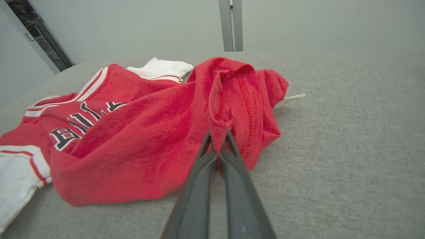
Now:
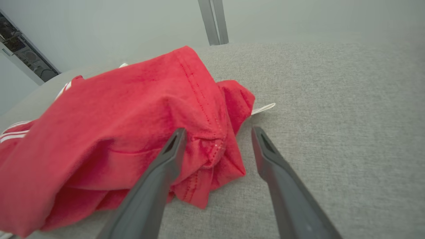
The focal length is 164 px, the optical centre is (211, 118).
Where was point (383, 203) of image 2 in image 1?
[391, 176]
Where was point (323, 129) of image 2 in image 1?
[341, 121]
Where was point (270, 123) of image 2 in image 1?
[296, 114]
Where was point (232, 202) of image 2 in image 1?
[268, 170]
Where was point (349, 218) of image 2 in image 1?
[364, 185]
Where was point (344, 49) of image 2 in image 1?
[355, 64]
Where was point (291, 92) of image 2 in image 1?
[312, 92]
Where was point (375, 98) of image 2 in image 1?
[382, 102]
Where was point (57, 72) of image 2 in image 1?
[71, 63]
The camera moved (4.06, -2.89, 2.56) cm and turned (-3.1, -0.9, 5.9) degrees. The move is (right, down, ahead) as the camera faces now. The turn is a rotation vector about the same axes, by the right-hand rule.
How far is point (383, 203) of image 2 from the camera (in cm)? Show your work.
Same point in image 1: (391, 176)
Lens distortion: too large to triangulate
Depth ~ 9.7 cm
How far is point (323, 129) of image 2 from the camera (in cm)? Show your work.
Same point in image 1: (341, 121)
Lens distortion: small
Corrected for the turn = (341, 121) rotated by (3.1, 0.9, -5.9) degrees = (345, 98)
Parallax in y = 98 - 129 = -31 px
Pixels from centre = 98 - 118 = -20 px
Depth = (focal length * move down - pixels from centre * move ahead) / parallax = (164 * (-2.89) - (-20) * 2.56) / (-31) = (-473.96 - (-51.2)) / (-31) = -422.76 / (-31) = 13.6 cm
